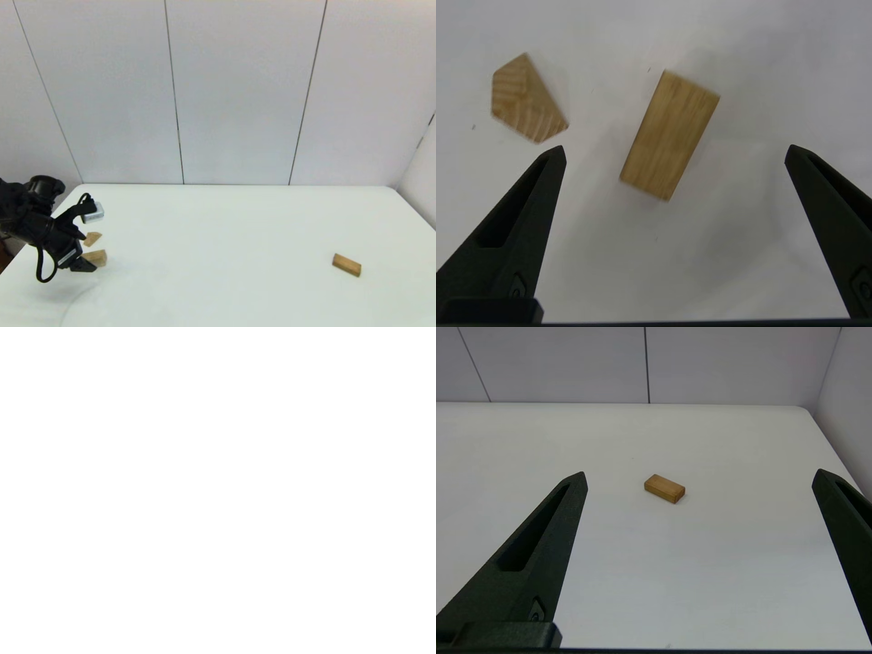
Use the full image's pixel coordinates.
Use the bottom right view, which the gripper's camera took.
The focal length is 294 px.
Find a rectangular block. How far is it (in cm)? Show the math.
Pixel: (664, 487)
Opposite edges: (646, 479), (682, 497)
Apparent size = √((682 − 646)² + (497 − 479)²) = 40 px
Physical size ≈ 6.3 cm
Distance = focal length × physical size / apparent size = 294 × 6.3 / 40 = 46.3 cm
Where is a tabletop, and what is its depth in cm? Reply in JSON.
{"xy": [472, 463], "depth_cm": 53.1}
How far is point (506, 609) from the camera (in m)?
0.066
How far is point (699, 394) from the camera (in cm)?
68.5
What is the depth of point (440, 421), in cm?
66.7
